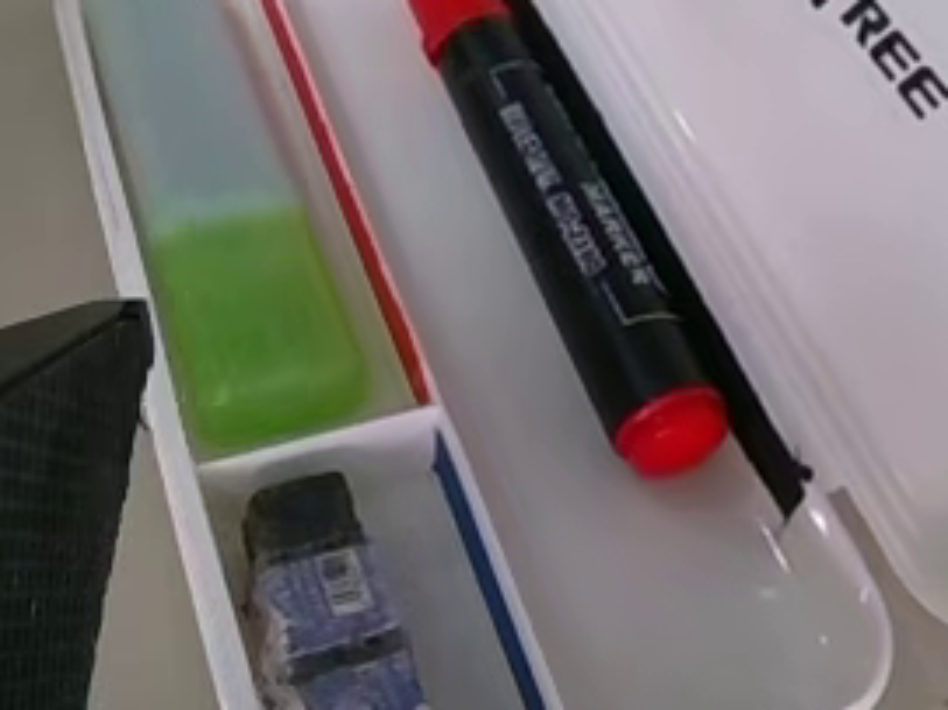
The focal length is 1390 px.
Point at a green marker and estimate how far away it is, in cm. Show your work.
Pixel: (264, 348)
Edge pixels: (136, 214), (287, 172)
Span in the image = √((287 − 136)² + (214 − 172)²) = 157 px
Physical span ≈ 2.6 cm
Depth = focal length × physical span ÷ span in the image = 1390 × 2.6 ÷ 157 = 23.0 cm
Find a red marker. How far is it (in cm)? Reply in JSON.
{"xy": [659, 407], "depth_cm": 20.8}
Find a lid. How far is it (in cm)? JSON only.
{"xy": [932, 57], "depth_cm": 20.7}
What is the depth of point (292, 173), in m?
0.250
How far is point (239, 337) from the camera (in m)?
0.209
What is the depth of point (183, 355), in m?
0.209
